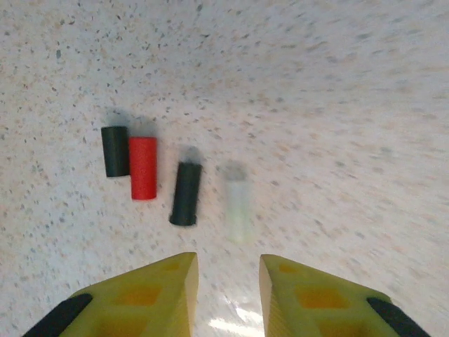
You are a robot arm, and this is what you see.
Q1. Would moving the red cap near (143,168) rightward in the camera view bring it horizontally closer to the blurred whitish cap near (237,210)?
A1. yes

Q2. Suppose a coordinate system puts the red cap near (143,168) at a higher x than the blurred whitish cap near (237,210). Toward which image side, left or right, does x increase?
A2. left

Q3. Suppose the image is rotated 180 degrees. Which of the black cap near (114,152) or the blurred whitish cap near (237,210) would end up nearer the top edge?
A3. the blurred whitish cap

